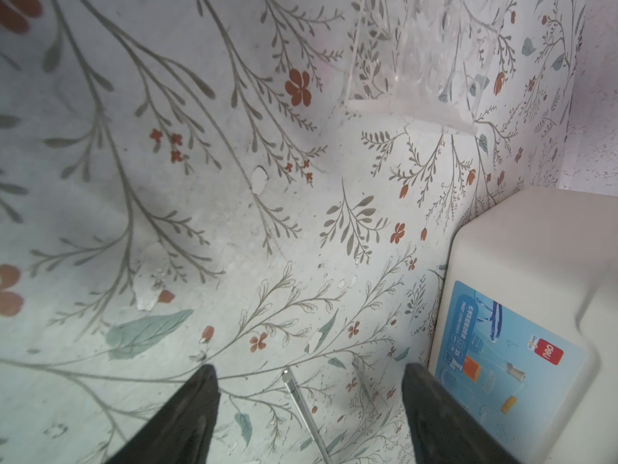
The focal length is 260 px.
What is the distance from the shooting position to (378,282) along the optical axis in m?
0.209

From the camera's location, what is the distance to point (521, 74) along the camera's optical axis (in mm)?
237

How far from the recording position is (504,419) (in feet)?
0.839

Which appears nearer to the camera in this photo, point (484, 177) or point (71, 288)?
point (71, 288)

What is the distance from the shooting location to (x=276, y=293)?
0.150 m

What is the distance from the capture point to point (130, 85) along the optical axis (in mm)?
85

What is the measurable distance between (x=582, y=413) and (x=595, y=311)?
8.2 centimetres

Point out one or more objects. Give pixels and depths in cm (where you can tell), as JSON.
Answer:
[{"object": "clear vessel", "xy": [415, 56]}, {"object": "rod", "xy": [305, 411], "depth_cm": 20.8}]

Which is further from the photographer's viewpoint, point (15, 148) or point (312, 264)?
point (312, 264)

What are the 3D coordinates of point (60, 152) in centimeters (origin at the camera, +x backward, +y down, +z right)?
(-8.1, -2.3, -7.5)

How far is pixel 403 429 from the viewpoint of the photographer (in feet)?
1.232

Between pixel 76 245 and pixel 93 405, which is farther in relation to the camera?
pixel 93 405

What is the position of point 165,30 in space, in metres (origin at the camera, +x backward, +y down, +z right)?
(-0.085, -0.061, -0.046)

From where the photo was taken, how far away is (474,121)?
21.5 cm

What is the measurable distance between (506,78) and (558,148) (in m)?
0.250

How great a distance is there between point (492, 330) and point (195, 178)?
27.6cm

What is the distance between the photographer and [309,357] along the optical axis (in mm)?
187

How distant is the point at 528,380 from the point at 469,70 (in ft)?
0.802
